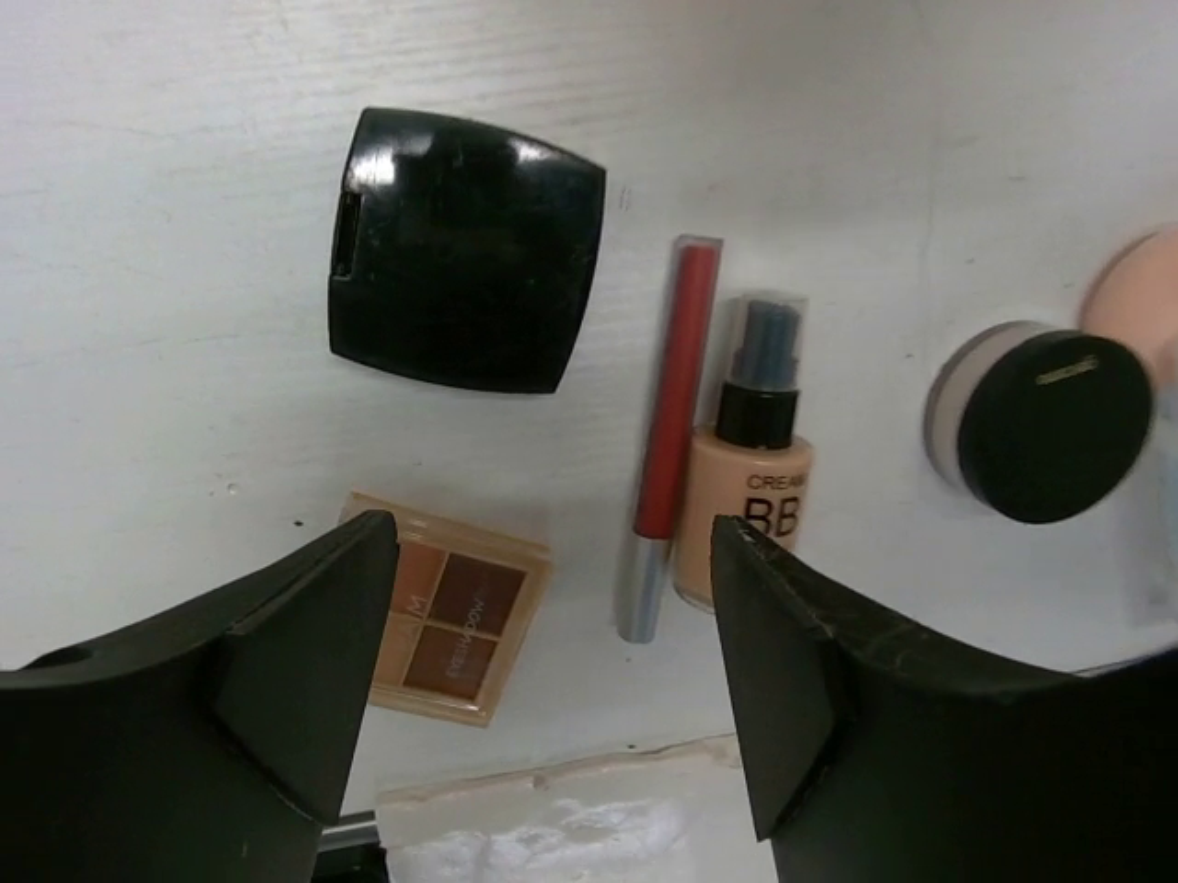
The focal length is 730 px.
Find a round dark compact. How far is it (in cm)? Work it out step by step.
Location: (1046, 420)
Edges: (941, 368), (1134, 465)
Apparent span = √((1134 - 941)² + (465 - 368)²) = 216 px
Real span ≈ 6.7 cm
Distance = focal length × real span / apparent span = 730 × 6.7 / 216 = 22.6 cm
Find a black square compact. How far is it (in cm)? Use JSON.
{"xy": [464, 249], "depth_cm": 18.4}
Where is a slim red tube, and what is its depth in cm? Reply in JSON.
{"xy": [667, 433], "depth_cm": 22.0}
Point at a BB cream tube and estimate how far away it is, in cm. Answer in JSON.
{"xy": [748, 488], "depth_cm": 20.5}
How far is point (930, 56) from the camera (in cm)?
20.4
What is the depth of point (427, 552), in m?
0.23
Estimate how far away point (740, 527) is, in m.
0.13
